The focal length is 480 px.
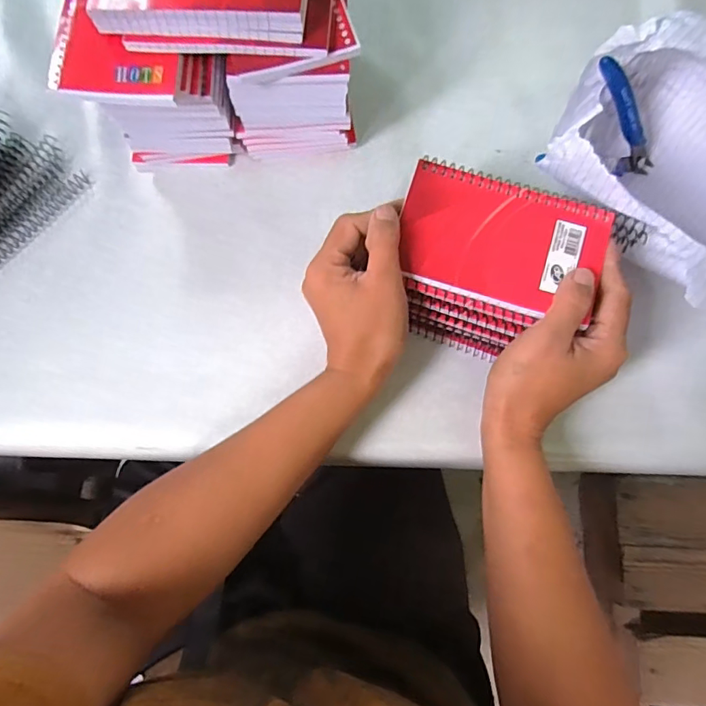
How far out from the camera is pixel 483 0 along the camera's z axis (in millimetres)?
459

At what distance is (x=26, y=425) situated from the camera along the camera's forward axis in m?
0.353

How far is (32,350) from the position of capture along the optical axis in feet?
1.202

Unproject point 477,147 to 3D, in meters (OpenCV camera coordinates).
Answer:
(0.104, -0.171, 0.417)

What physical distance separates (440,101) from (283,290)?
21.7 centimetres

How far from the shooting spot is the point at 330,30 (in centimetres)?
31.8

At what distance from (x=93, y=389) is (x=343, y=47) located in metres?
0.299

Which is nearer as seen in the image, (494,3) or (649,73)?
(649,73)

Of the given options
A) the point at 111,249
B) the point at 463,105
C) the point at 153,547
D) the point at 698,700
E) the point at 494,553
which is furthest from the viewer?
the point at 698,700

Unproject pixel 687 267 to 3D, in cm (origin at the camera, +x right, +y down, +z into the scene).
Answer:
(19.6, -4.9, 29.4)

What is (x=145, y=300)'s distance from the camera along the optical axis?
37.5 centimetres

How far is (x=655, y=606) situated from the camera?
95.1 cm

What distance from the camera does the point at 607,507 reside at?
99.6 centimetres

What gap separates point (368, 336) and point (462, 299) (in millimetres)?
67

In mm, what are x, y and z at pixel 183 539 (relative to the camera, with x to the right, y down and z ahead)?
(-96, 106, 263)

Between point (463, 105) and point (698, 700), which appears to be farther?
point (698, 700)

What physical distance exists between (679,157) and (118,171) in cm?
45.2

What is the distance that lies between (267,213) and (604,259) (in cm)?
24.6

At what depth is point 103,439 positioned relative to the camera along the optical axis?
0.354 metres

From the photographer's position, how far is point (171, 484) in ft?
0.943

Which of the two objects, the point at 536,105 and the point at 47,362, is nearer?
the point at 47,362

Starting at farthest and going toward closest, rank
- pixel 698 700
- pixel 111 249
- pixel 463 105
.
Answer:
pixel 698 700 → pixel 463 105 → pixel 111 249

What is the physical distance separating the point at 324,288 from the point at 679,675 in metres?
1.073
